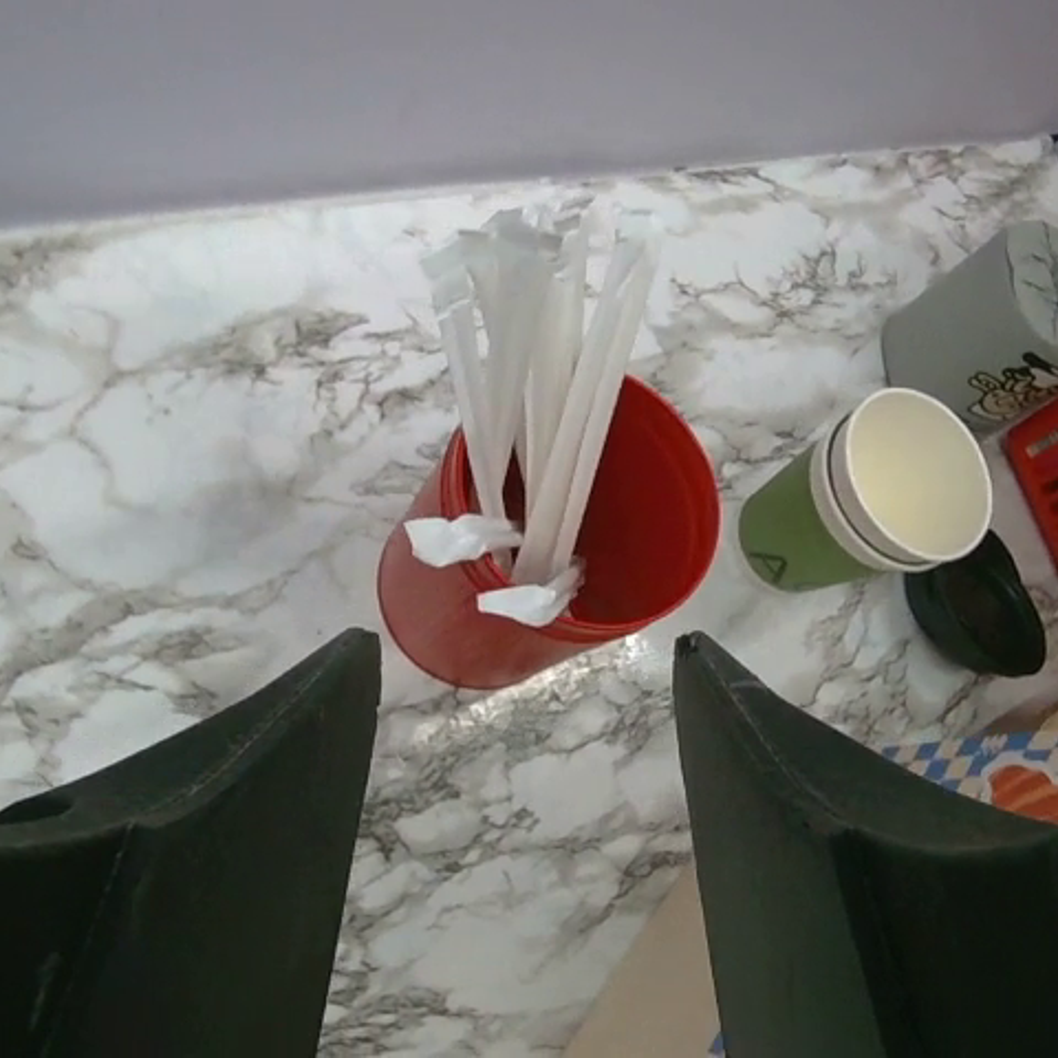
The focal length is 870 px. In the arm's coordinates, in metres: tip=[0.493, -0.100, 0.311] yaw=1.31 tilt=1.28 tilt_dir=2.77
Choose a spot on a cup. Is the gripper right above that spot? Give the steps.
Cup: at (887, 494)
Spot straight below the gripper: (331, 798)
Offset right in the image ≈ 0.230 m
Offset up in the image ≈ 0.135 m
Image right, in the arm's axes = (cos(yaw), sin(yaw)) = (cos(1.31), sin(1.31)) = (0.258, 0.966)
Image up, in the arm's axes = (-sin(yaw), cos(yaw)) = (-0.966, 0.258)
Move = offset right × image right + offset up × image up = 0.230 × (0.258, 0.966) + 0.135 × (-0.966, 0.258) = (-0.071, 0.257) m
Target = tip + move = (0.493, -0.100) + (-0.071, 0.257) = (0.422, 0.157) m
Distance to move = √((-0.071)² + 0.257²) = 0.267 m
Lined up (within 0.02 m)? 0.267 ≥ 0.02, so no
